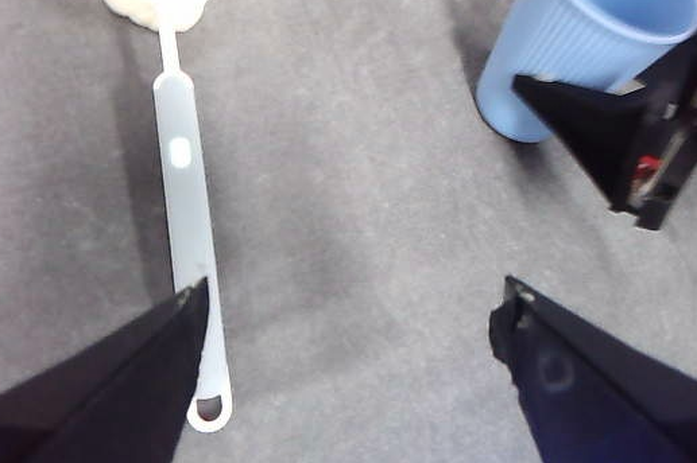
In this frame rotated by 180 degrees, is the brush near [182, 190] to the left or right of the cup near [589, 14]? Right
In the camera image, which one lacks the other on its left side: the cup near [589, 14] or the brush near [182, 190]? The brush
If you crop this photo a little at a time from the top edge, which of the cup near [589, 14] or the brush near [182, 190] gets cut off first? The cup
